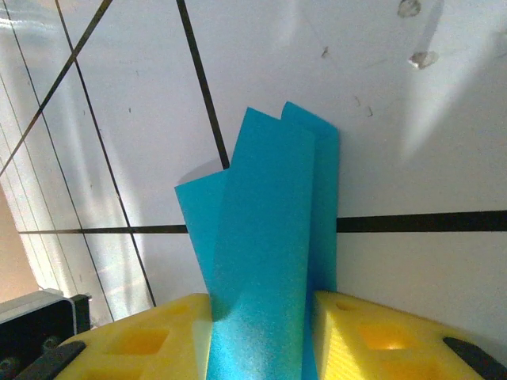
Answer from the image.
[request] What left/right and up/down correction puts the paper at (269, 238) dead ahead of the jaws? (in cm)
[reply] 0.2 right and 2.6 up
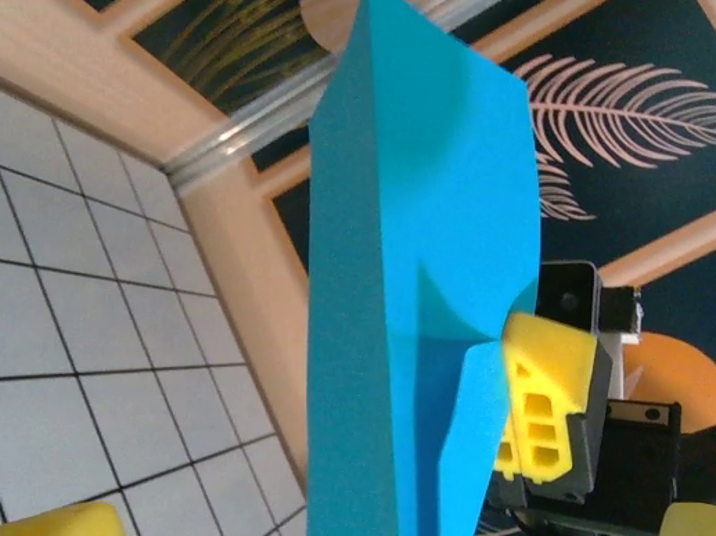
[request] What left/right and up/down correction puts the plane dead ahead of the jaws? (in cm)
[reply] 0.6 right and 0.5 up
